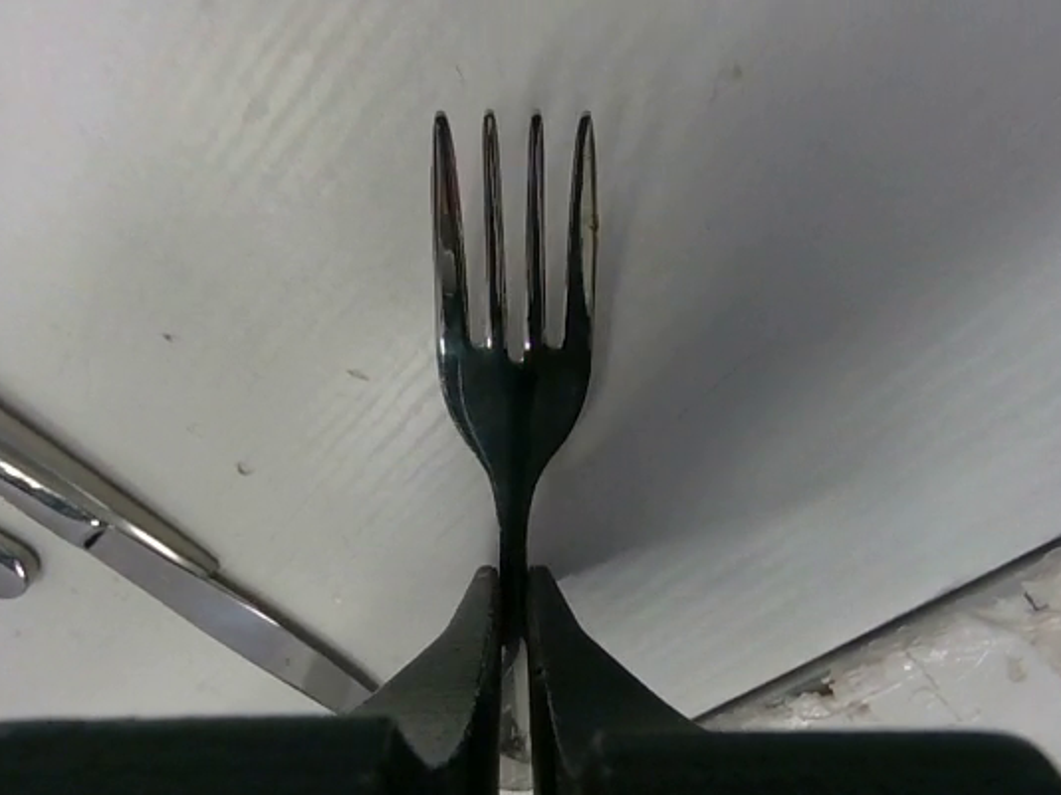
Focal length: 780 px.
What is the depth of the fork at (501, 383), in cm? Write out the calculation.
Actual size ≈ 2.2 cm
Edges: (441, 383), (588, 383)
Apparent size = 588 − 441 = 147 px
Depth = focal length × actual size / apparent size = 780 × 2.2 / 147 = 11.7 cm
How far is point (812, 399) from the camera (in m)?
0.122
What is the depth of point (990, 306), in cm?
11.0
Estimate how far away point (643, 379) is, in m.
0.123
